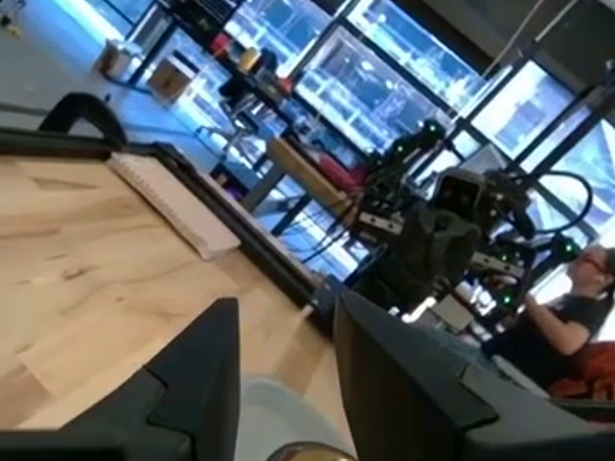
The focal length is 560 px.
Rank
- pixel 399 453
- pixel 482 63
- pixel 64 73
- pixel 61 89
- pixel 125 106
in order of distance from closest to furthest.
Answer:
1. pixel 399 453
2. pixel 61 89
3. pixel 64 73
4. pixel 125 106
5. pixel 482 63

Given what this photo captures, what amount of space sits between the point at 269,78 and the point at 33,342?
456.0 cm

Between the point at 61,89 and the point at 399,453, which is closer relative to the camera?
the point at 399,453

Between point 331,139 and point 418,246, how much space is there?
4.270m

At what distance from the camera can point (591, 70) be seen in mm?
4692

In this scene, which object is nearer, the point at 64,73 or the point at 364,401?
the point at 364,401

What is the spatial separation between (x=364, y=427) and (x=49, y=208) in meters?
0.467

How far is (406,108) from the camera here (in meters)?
4.735

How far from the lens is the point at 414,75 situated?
4741 millimetres

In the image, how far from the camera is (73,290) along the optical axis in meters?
0.418

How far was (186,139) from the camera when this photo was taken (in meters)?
4.774

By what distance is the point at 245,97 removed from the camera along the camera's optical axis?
15.542 ft

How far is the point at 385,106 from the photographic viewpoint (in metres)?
4.743

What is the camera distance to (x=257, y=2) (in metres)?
4.650

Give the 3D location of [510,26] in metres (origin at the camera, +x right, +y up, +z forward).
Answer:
(1.595, 1.624, 4.672)

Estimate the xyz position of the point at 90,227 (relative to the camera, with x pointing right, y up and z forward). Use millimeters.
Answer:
(-207, 2, 516)

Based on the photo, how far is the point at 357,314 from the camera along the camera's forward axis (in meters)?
0.097

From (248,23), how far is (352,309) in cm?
493.0

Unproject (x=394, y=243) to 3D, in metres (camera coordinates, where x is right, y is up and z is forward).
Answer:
(0.091, -0.014, 0.623)

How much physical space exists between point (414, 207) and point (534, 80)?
4.665m

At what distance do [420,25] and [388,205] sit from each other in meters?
4.460

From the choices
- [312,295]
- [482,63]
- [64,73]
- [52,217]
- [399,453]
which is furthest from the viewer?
[482,63]
